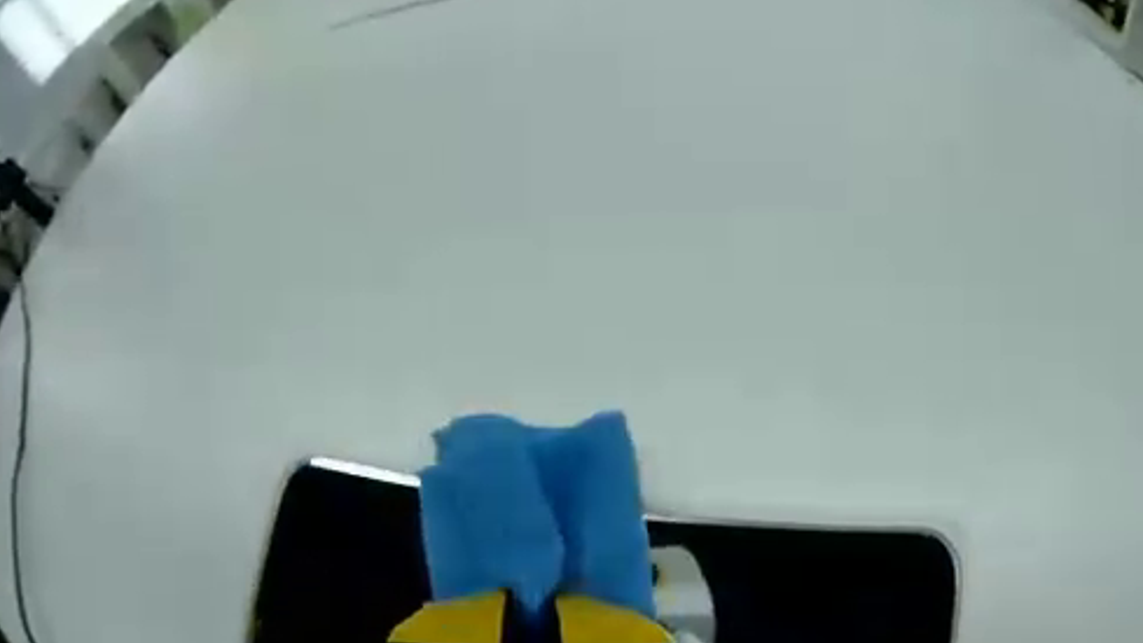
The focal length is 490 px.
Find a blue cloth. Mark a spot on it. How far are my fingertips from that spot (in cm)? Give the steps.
Where the fingertips would meet: at (547, 575), depth ≈ 12.8 cm
Blue cloth: at (534, 513), depth ≈ 11.2 cm
Forward = object depth - fingertip depth = 11.2 - 12.8 = -1.6 cm
Right of the fingertips ≈ -0.5 cm
Down from the fingertips ≈ -2.3 cm
Straight-line distance = √(forward² + right² + down²) = √((-1.6)² + (-0.5)² + (-2.3)²) = 2.8 cm
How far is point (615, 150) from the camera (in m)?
0.20
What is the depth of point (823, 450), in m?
0.13
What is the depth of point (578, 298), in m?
0.17
